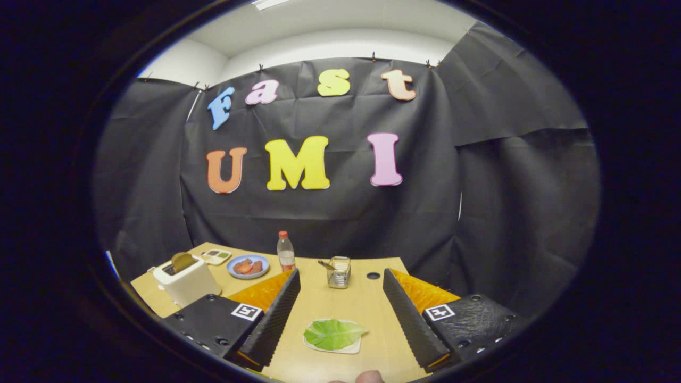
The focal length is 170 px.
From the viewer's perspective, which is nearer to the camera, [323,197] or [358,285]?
[358,285]

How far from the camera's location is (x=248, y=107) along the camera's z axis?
0.827m

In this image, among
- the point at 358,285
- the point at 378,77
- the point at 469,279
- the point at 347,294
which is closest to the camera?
the point at 347,294

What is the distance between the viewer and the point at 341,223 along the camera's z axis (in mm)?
901

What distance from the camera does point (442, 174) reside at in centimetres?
81.0

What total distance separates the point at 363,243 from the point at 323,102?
0.936 meters

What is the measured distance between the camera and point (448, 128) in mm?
761

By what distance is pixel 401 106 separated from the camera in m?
0.802

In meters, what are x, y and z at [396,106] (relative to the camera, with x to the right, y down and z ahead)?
(0.285, -0.568, 0.808)

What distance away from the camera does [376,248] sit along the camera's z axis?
922 mm

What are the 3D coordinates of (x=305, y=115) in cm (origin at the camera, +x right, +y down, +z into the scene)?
(-22.3, -50.7, 84.2)

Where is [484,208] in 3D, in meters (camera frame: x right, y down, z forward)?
(0.644, 0.070, 0.596)

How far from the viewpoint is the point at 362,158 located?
85.4 cm

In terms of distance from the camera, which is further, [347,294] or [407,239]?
[407,239]

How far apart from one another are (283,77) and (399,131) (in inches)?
33.77

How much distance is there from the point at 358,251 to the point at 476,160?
84.4 cm

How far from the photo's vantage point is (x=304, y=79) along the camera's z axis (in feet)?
2.644

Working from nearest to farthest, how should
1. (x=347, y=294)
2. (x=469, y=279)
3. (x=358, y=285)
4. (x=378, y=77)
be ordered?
(x=347, y=294) < (x=358, y=285) < (x=469, y=279) < (x=378, y=77)

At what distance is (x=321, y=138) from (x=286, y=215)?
0.512 metres

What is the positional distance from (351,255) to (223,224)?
0.841m

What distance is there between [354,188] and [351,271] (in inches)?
18.13

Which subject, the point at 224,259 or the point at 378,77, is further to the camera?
the point at 378,77

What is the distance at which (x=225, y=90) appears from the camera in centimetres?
78.7
